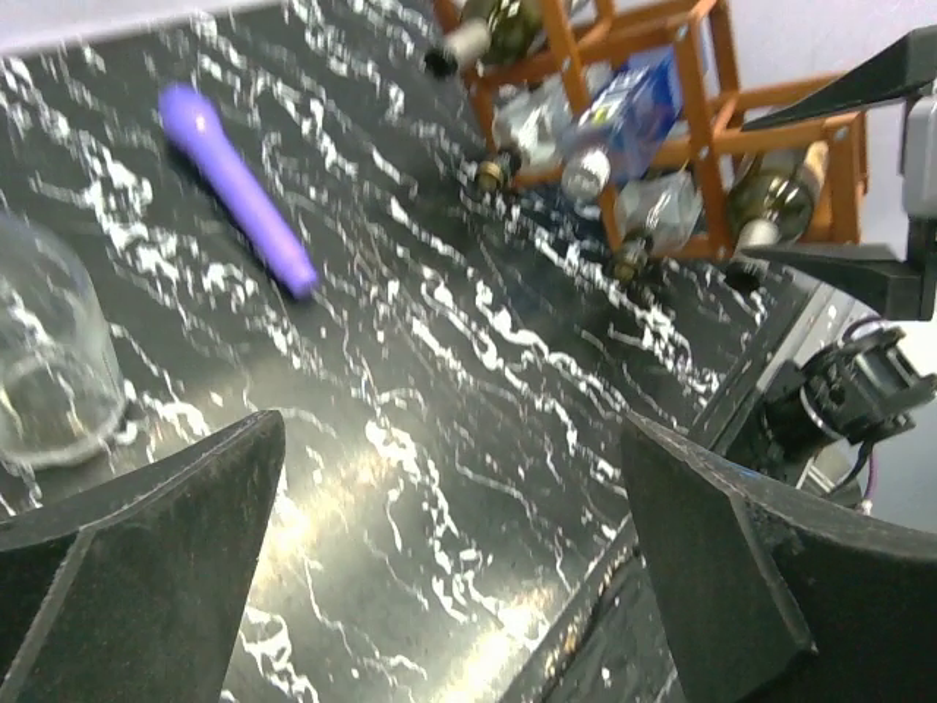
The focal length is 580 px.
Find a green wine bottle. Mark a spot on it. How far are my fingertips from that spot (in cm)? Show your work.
Where the fingertips would meet: pixel (450, 426), depth ≈ 14.9 cm
Green wine bottle: pixel (776, 194), depth ≈ 48.8 cm
Ahead = object depth − fingertip depth = 48.8 − 14.9 = 33.9 cm
Right of the fingertips ≈ 27.6 cm
Down from the fingertips ≈ -15.7 cm
Total distance = √(ahead² + right² + down²) = √(33.9² + 27.6² + (-15.7)²) = 46.4 cm
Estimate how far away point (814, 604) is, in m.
0.070
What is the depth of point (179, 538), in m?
0.092
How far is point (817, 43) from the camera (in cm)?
63.4
